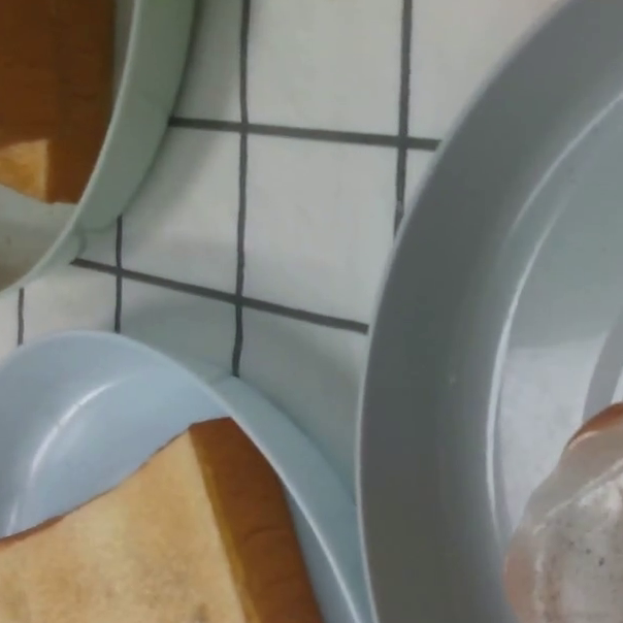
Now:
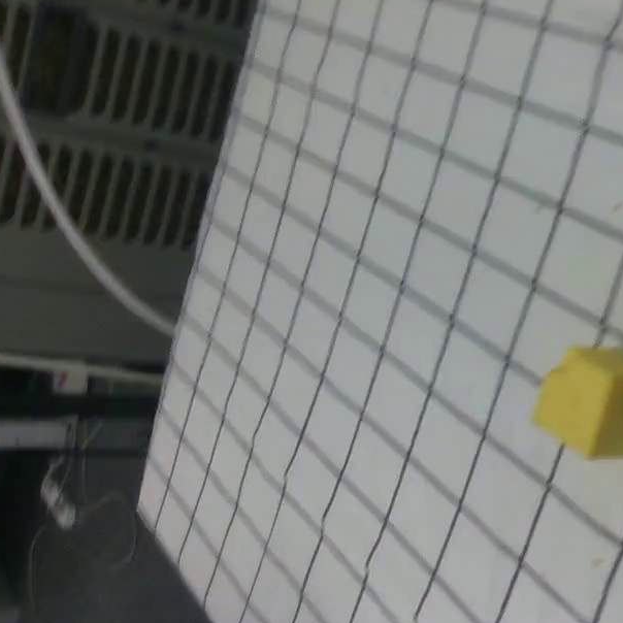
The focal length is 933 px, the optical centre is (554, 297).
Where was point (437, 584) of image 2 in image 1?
out of view
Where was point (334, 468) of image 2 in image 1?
out of view
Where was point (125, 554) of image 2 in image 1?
out of view
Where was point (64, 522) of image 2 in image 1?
out of view
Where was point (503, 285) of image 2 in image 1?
out of view
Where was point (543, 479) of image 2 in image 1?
out of view
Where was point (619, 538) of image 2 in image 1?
out of view
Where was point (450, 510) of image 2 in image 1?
out of view
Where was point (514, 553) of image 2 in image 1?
out of view
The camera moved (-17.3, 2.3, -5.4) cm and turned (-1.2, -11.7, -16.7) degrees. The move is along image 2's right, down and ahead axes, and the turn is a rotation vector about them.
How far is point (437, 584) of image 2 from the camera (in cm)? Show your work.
In image 1: out of view, so can't triangulate
Depth by eye ≈ 46.5 cm
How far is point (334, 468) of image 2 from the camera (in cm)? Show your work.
In image 1: out of view, so can't triangulate
Depth by eye ≈ 54.3 cm
